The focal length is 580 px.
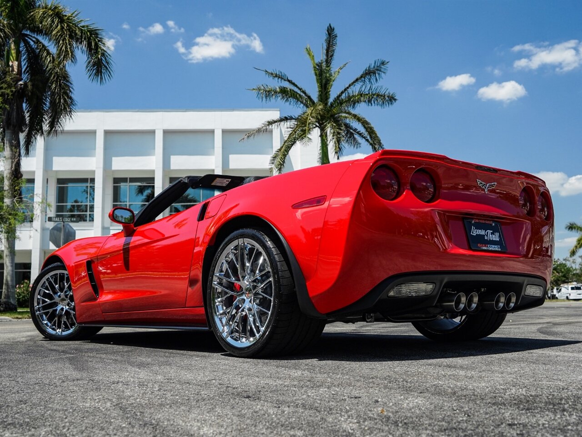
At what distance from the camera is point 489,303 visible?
3516mm

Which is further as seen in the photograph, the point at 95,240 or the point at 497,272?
the point at 95,240

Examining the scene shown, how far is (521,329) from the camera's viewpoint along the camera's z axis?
19.2ft

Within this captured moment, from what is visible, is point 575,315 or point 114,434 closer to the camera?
point 114,434

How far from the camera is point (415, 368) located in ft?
9.44

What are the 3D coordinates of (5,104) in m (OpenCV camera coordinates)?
(-9.72, -3.88, 19.91)

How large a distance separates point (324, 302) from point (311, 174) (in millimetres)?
747

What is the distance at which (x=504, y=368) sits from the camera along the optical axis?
112 inches

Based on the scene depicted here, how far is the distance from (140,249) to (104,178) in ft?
112

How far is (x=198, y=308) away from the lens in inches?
154

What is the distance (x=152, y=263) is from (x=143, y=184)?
34.2 meters

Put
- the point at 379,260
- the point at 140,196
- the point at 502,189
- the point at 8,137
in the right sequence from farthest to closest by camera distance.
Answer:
the point at 140,196 → the point at 8,137 → the point at 502,189 → the point at 379,260

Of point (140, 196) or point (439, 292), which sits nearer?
point (439, 292)

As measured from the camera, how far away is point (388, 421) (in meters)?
1.77

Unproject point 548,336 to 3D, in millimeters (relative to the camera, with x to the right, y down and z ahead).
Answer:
(2149, 985, 4875)

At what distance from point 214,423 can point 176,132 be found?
3617 cm

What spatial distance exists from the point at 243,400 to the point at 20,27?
21.5m

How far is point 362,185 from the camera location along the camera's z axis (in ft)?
10.1

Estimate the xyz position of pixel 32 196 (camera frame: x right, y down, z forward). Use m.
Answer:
(-17.77, -1.48, 40.09)

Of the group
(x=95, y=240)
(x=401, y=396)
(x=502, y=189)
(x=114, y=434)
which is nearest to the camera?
(x=114, y=434)

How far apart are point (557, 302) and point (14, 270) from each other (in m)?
29.9

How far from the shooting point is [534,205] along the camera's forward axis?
383cm

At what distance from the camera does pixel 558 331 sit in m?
5.47
